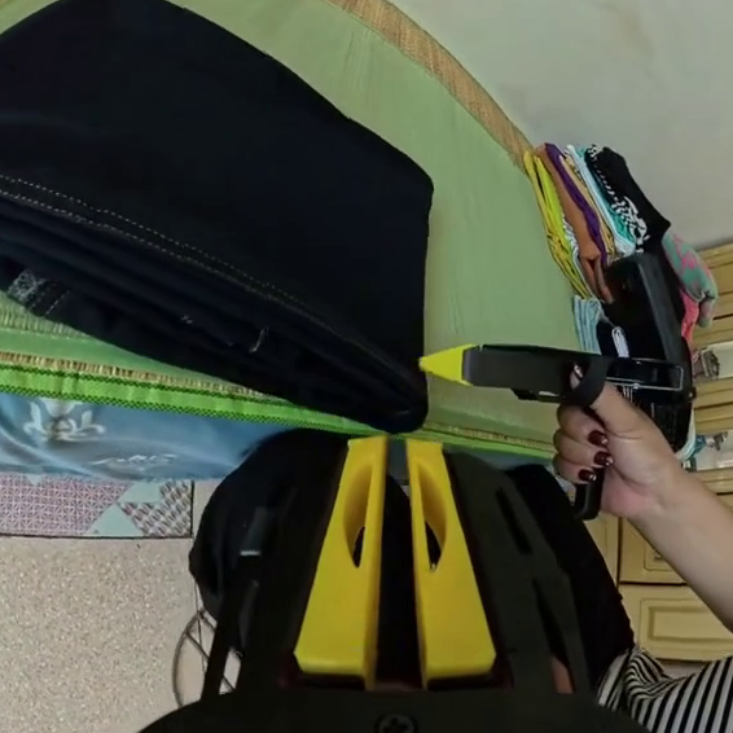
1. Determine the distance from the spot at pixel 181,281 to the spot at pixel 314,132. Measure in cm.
Close to 24.9 centimetres.
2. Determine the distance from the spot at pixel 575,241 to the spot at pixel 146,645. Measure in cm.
Close to 136.6 centimetres.
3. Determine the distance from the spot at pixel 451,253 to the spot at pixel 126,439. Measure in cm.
Close to 43.2 centimetres.
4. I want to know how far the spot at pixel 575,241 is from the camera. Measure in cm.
82.3 centimetres from the camera.
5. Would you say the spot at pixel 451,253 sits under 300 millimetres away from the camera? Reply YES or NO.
NO
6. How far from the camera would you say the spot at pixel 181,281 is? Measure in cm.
It's roughly 17.8 centimetres from the lens.
